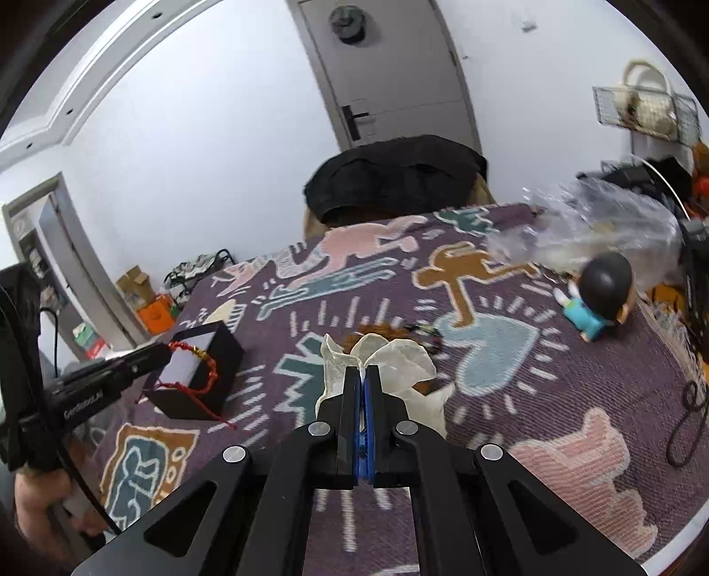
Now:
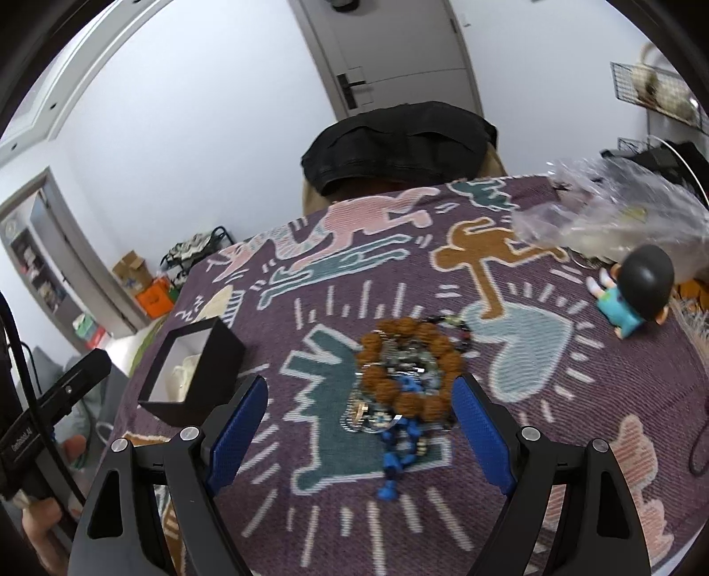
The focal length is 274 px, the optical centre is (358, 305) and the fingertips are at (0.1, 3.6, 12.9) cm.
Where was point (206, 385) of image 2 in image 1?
[207, 377]
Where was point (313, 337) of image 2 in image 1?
[304, 343]
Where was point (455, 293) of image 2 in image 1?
[431, 307]
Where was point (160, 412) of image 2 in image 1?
[163, 404]
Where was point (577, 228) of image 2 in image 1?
[541, 244]
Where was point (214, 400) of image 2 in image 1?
[214, 392]
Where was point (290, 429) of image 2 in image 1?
[279, 418]
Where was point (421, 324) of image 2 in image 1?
[398, 332]
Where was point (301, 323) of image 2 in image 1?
[295, 331]
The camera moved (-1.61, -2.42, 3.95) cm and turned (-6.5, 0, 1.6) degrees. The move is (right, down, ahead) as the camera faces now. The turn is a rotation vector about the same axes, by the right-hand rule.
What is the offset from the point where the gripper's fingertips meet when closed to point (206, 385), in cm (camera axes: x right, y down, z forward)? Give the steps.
Same point in image 1: (207, 377)
Lens distortion: large, but it mostly cancels out here
Corrected for the turn = (207, 377) rotated by (6.5, 0, -1.6) degrees = (212, 349)
Disparity in y = 349 - 385 = -36 px
Pixels from centre = 349 - 305 = 44 px
Depth = (focal length × move down - pixels from centre × move ahead) / disparity = (274 × (-2.42) - 44 × 3.95) / (-36) = (-663.08 - 173.8) / (-36) = -836.88 / (-36) = 23.2 cm
Right of the camera ≈ -15.1 cm
Down from the camera ≈ 7.9 cm
From the fingertips = (right, down, depth) - fingertips = (-15.1, 7.9, 23.2) - (0.1, 3.6, 12.9) = (-15.2, 4.3, 10.3) cm
Between the fingers? no
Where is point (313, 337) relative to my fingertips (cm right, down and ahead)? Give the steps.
Same point in image 1: (304, 343)
Lens distortion: small
Corrected for the turn = (304, 343) rotated by (6.5, 0, -1.6) degrees = (305, 313)
Disparity in y = 313 - 337 = -24 px
Pixels from centre = 313 - 305 = 8 px
Depth = (focal length × move down - pixels from centre × move ahead) / disparity = (274 × (-2.42) - 8 × 3.95) / (-24) = (-663.08 - 31.6) / (-24) = -694.68 / (-24) = 28.9 cm
Right of the camera ≈ -4.9 cm
Down from the camera ≈ 3.5 cm
From the fingertips = (right, down, depth) - fingertips = (-4.9, 3.5, 28.9) - (0.1, 3.6, 12.9) = (-5.0, -0.1, 16.0) cm
Between the fingers? no
